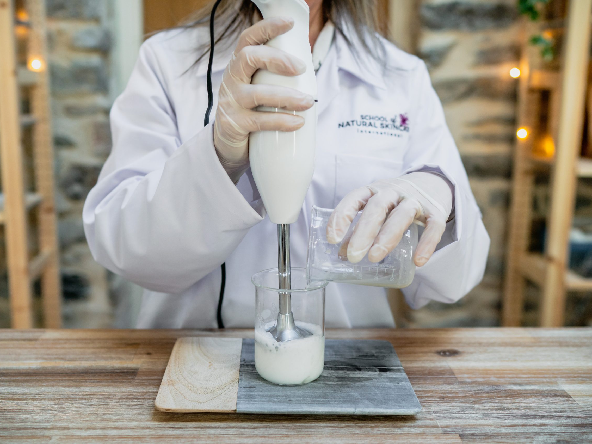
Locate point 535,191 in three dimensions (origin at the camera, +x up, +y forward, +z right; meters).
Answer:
(0.11, 1.81, 0.83)

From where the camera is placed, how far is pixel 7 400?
0.58 meters

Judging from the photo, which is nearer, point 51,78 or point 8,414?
point 8,414

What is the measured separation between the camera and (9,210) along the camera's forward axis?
164 cm

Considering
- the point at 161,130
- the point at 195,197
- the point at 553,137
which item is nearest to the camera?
the point at 195,197

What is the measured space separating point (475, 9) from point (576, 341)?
1.23 metres

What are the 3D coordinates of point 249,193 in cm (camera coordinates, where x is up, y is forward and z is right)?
(4, 80, -7)

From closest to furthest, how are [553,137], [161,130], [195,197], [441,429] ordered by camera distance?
[441,429], [195,197], [161,130], [553,137]

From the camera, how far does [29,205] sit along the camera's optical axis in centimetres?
169

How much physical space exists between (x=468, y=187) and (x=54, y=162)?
1.44 meters

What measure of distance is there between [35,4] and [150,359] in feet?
4.96

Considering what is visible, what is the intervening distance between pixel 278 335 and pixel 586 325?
5.58ft

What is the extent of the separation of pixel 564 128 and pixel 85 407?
5.17 feet

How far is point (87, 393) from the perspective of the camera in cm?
60

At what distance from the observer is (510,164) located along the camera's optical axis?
1.80m

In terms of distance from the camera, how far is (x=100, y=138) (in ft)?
5.88

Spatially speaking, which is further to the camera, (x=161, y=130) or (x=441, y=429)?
(x=161, y=130)

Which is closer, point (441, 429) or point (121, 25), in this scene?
point (441, 429)

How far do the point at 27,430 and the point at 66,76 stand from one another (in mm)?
1508

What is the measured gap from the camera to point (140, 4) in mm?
1959

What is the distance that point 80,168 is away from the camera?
181 cm

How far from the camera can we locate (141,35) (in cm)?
196

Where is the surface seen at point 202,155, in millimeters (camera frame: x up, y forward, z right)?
(86, 665, -120)
